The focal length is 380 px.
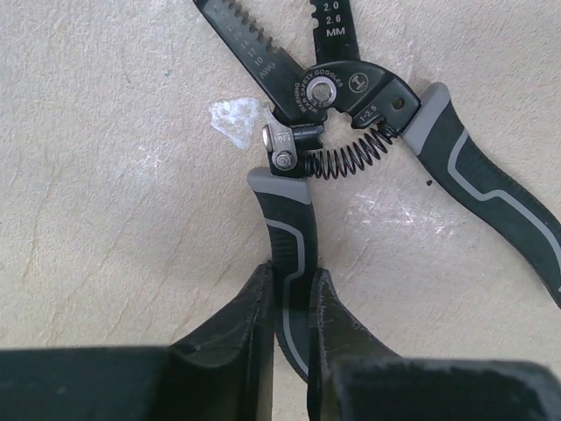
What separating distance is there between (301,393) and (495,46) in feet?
0.542

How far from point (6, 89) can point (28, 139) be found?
0.016 meters

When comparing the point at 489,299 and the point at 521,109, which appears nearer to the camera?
the point at 521,109

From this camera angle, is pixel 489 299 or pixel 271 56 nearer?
pixel 271 56

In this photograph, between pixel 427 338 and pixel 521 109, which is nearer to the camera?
pixel 521 109

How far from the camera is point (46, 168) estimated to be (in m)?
0.138

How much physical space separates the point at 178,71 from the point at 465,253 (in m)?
0.125

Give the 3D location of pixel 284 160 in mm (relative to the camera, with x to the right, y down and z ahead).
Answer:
(2, -17, 125)

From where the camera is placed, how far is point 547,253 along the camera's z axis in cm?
12.5

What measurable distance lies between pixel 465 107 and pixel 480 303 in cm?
8.5

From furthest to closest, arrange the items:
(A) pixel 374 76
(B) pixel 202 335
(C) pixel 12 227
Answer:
1. (C) pixel 12 227
2. (A) pixel 374 76
3. (B) pixel 202 335

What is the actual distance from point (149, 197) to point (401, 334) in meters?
0.119

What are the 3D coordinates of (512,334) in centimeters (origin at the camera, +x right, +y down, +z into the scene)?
(10.6, 5.7, 16.1)

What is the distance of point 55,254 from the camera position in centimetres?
15.2

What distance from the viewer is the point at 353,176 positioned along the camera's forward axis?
135 millimetres

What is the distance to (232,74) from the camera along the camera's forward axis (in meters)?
0.123

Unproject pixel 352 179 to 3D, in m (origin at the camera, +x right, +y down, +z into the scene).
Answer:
(0.026, -0.011, 0.135)

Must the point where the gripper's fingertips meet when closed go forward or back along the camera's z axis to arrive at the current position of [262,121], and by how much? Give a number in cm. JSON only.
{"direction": "back", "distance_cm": 2.0}

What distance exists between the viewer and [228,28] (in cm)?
11.4

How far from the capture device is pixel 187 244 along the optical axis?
148 mm

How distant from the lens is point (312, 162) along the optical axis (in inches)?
5.03

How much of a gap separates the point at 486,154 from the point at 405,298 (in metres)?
0.066

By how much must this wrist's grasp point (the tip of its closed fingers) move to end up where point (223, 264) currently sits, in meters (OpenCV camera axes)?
(-0.028, -0.004, 0.003)

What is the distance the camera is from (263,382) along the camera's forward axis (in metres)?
0.091

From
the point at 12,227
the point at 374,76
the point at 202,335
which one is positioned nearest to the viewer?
the point at 202,335

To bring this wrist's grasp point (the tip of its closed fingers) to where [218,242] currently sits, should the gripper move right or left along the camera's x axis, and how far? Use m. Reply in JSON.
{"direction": "left", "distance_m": 0.030}

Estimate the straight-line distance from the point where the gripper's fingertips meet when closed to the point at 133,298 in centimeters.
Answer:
6.8
